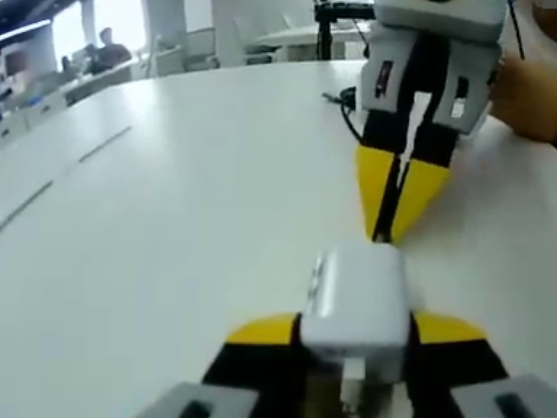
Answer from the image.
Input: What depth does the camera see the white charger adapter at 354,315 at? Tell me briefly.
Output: Looking through the camera, the white charger adapter at 354,315 is about 0.089 m away.
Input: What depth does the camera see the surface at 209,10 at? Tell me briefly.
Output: Looking through the camera, the surface at 209,10 is about 4.189 m away.
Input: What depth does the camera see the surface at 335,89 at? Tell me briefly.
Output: Looking through the camera, the surface at 335,89 is about 0.457 m away.
